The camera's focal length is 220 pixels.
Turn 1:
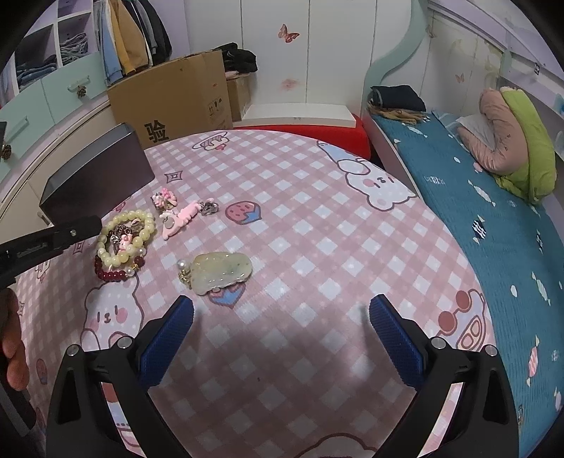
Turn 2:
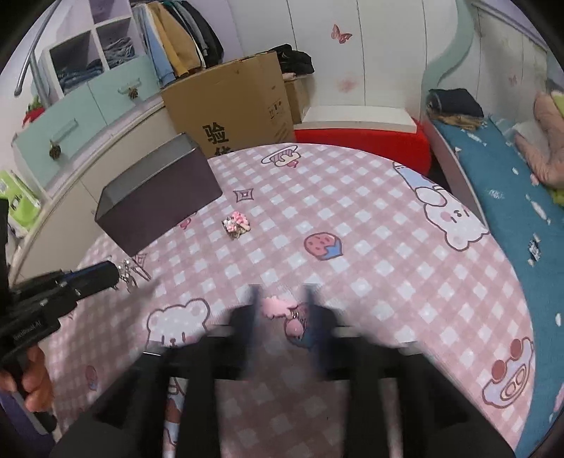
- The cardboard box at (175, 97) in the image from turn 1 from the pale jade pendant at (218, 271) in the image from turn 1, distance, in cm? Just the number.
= 78.6
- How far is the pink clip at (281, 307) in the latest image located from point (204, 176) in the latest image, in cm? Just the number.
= 15.9
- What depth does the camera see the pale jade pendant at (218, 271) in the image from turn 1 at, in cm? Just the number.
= 13.6
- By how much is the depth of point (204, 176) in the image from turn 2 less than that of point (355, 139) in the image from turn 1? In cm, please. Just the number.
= 85.7
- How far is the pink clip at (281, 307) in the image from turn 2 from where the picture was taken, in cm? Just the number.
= 15.0
